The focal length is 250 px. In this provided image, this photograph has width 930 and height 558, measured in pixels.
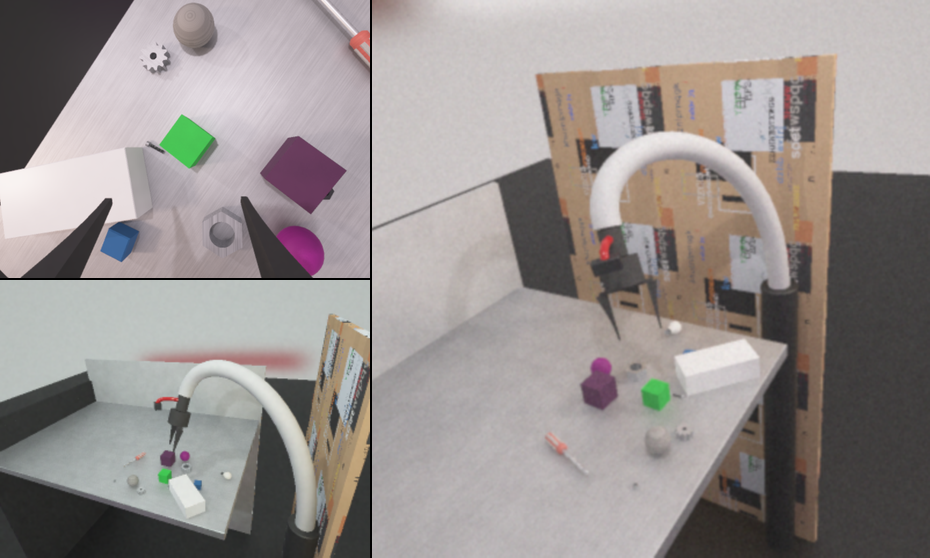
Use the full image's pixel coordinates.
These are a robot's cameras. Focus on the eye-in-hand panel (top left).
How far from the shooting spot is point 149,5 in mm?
290

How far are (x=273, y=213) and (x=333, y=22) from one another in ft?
0.668

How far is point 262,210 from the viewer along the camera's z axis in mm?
258

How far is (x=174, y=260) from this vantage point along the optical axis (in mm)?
275

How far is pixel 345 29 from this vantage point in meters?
0.238

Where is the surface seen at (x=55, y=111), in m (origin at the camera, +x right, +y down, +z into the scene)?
(-0.680, -0.147, 1.337)

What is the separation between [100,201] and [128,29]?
0.195m

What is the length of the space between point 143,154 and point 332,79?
0.697ft

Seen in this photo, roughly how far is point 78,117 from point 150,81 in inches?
3.84

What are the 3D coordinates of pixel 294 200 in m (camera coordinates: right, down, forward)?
(0.092, 0.051, 0.209)

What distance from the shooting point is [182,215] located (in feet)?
0.902

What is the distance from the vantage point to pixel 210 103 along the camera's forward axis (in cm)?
27.2

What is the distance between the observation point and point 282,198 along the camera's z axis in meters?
0.255

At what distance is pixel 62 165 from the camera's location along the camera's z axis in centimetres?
25.4

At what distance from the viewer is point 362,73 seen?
24.3 cm

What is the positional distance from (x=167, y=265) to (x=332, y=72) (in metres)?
0.264

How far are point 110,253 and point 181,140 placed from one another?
13.8 centimetres

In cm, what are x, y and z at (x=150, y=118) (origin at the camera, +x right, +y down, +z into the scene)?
(-3.9, -2.3, 28.5)
